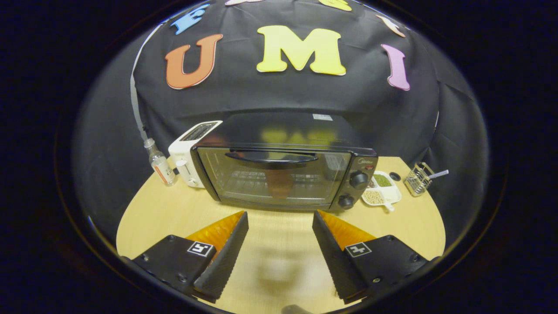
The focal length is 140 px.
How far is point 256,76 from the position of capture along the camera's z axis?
1.460ft

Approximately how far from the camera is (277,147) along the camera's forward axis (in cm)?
21.2

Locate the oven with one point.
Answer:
[279,170]

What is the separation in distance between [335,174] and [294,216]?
0.168 m

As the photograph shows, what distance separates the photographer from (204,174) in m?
0.259

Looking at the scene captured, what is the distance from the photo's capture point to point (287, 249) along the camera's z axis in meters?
0.230

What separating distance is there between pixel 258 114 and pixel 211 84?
1.005ft

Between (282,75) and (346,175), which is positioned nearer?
(346,175)

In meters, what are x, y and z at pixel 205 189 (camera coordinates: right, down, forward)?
(-0.239, 0.109, 0.377)

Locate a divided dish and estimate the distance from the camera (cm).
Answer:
(382, 189), 34.3 cm

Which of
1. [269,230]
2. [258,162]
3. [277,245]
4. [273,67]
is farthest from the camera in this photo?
[273,67]

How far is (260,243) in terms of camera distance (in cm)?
24.5

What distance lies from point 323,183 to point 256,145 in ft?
0.469

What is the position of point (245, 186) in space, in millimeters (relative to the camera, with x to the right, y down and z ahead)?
(-76, 65, 274)

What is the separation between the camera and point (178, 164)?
0.990ft

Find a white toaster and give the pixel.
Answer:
(189,159)

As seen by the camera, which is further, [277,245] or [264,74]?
[264,74]

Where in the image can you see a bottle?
(160,165)

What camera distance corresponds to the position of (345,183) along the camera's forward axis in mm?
240

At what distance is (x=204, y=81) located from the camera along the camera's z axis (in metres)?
0.429

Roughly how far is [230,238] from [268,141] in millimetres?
177
